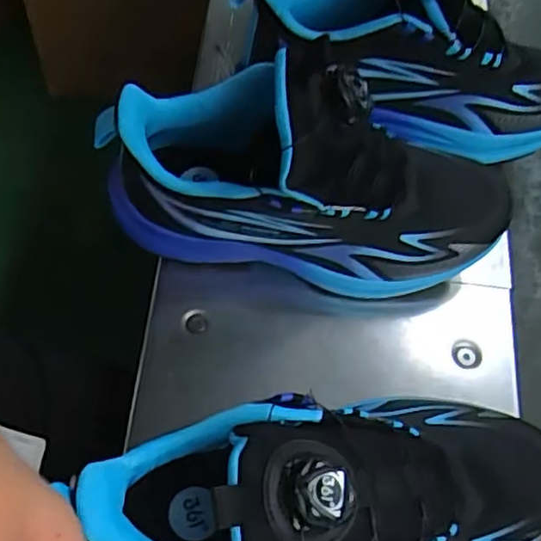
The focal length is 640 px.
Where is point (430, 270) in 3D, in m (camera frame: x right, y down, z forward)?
(0.098, 0.001, 0.411)

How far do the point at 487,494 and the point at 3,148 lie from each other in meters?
1.085

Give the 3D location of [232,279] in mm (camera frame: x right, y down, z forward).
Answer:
(-27, 8, 450)

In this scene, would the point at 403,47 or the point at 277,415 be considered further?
the point at 403,47

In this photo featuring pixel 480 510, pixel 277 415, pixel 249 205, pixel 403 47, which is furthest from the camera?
pixel 403 47

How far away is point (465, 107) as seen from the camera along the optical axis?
447 mm

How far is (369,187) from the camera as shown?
36.1cm

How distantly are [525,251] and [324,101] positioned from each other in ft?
0.795

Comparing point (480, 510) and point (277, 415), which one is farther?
point (480, 510)

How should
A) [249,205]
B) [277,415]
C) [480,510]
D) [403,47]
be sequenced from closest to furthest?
[277,415] → [480,510] → [249,205] → [403,47]

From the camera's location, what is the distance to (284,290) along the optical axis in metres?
0.447

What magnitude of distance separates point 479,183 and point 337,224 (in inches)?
3.76

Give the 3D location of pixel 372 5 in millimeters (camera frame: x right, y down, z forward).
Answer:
(65, -171, 438)

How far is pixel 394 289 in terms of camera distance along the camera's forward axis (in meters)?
0.425

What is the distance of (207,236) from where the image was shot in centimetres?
39.6

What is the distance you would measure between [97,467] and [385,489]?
0.123 m

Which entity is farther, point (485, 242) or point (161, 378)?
point (161, 378)

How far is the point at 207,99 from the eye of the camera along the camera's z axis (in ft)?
1.236

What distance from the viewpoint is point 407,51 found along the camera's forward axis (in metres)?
0.405

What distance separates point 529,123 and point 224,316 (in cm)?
25.0

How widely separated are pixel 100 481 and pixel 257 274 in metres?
0.217

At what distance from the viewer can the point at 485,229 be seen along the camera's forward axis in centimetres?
40.4

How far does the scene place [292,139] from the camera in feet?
0.993
